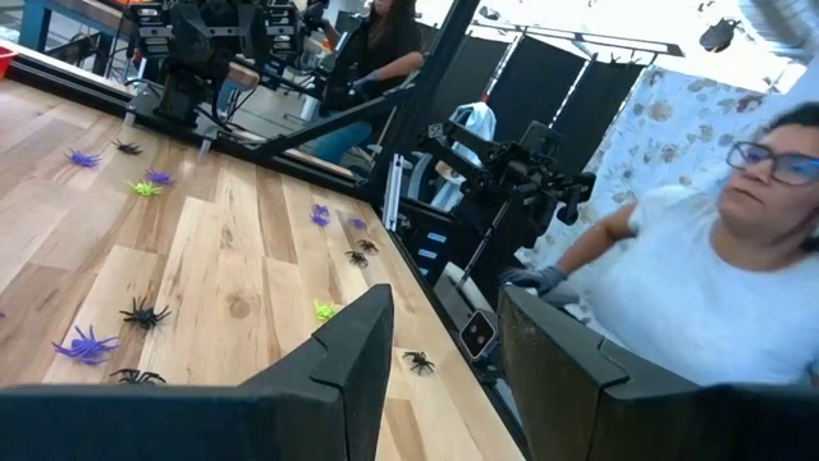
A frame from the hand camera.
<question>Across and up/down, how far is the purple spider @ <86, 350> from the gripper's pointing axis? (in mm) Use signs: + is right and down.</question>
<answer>(-224, 107)</answer>
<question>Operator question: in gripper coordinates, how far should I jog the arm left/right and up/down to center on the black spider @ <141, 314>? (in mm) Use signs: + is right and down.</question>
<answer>(-218, 110)</answer>
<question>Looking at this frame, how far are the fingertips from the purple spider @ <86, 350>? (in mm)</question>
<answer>280</answer>
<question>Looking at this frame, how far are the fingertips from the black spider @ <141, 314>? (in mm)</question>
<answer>302</answer>
